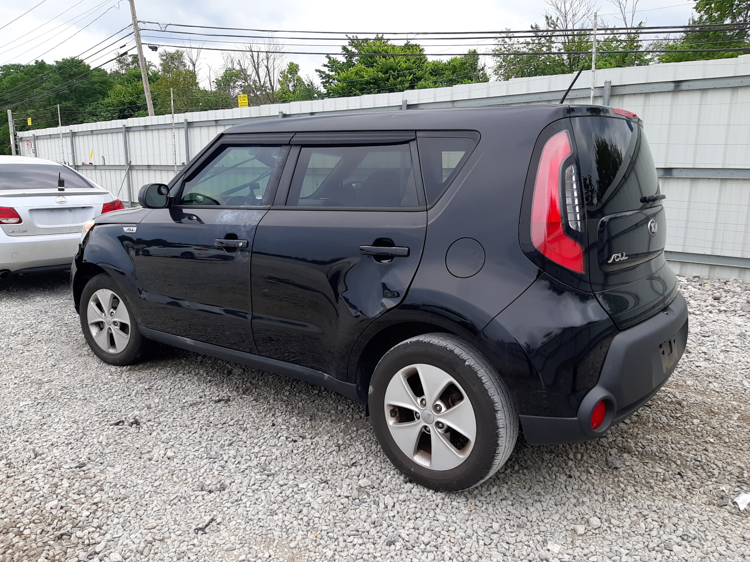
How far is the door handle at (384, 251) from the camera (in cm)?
233.8
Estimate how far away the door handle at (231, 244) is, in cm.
292.9
